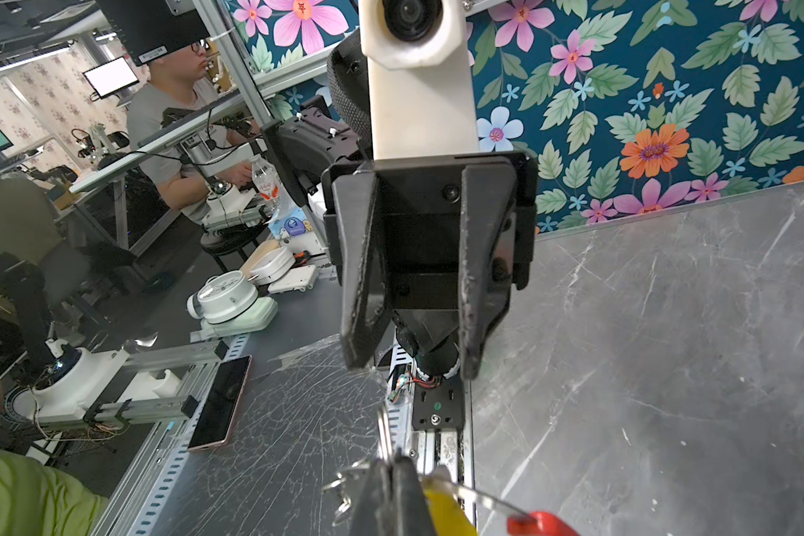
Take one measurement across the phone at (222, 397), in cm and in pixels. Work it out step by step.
True size ≈ 15.5 cm
Opposite edges: (207, 448), (235, 359)
Apparent size = √((235 - 207)² + (448 - 359)²) = 93 px
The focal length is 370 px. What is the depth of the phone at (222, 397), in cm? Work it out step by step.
Distance = focal length × true size / apparent size = 370 × 15.5 / 93 = 61.7 cm
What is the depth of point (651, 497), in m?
0.362
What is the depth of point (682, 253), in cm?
55.4
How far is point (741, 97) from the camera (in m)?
0.572
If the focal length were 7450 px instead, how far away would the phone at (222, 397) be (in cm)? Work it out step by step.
Distance = focal length × true size / apparent size = 7450 × 15.5 / 93 = 1241.7 cm
